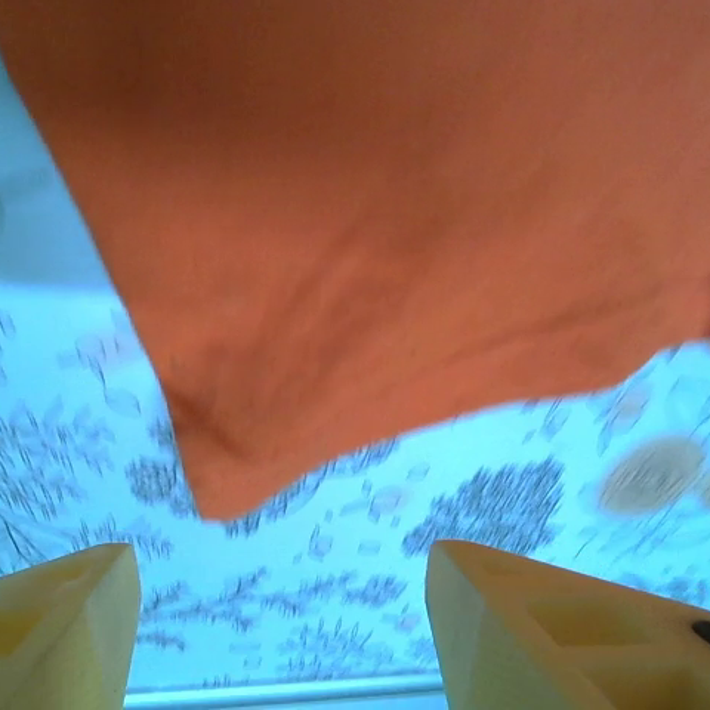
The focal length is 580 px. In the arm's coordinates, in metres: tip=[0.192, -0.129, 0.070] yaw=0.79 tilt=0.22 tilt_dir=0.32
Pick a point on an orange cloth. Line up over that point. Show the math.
Orange cloth: at (380, 218)
Spot straight below the gripper: (233, 372)
Gap right in the picture ≈ 0.035 m
Gap up in the picture ≈ 0.037 m
Picture right, in the arm's axes = (cos(yaw), sin(yaw)) = (cos(0.79), sin(0.79)) = (0.704, 0.710)
Picture up, in the arm's axes = (-sin(yaw), cos(yaw)) = (-0.710, 0.704)
Move = gap right · picture right + gap up · picture up = 0.035 · (0.704, 0.710) + 0.037 · (-0.710, 0.704) = (-0.002, 0.051) m
Target = tip + move = (0.192, -0.129) + (-0.002, 0.051) = (0.190, -0.078) m
Length of the move = √((-0.002)² + 0.051²) = 0.051 m
Lined up to begin with (within 0.02 m)? 0.051 ≥ 0.02, so no
